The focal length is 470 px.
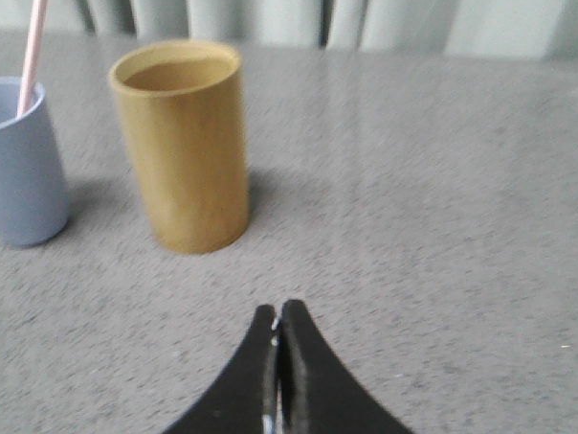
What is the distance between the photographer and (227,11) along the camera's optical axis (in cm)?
66.3

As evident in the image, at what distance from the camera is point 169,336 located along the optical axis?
0.296 metres

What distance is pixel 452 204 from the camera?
0.394m

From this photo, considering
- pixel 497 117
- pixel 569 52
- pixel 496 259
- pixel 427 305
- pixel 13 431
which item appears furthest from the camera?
pixel 569 52

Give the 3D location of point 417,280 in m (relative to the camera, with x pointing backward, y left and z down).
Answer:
(-0.331, -0.089, 0.044)

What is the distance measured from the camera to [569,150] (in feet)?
1.483

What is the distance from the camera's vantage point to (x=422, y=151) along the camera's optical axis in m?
0.455

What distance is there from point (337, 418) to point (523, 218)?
0.360 m

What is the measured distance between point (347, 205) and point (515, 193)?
0.142 metres

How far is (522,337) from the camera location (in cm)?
29.5

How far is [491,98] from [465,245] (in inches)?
9.95

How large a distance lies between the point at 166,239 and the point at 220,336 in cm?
8.5

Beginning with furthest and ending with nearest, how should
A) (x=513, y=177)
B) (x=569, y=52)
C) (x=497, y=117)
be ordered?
1. (x=569, y=52)
2. (x=497, y=117)
3. (x=513, y=177)

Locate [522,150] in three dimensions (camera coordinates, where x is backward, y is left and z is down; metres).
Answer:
(-0.453, -0.220, -0.063)

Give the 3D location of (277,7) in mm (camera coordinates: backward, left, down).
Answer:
(-636, 16, -284)

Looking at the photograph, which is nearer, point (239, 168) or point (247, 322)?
point (247, 322)

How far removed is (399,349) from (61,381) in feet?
0.655

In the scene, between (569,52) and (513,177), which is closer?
(513,177)

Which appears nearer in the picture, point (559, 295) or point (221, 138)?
point (221, 138)

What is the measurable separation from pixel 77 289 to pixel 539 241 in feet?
1.102

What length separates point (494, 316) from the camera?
30.7 cm

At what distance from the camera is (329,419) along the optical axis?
0.222 feet

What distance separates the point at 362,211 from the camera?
38.8 centimetres
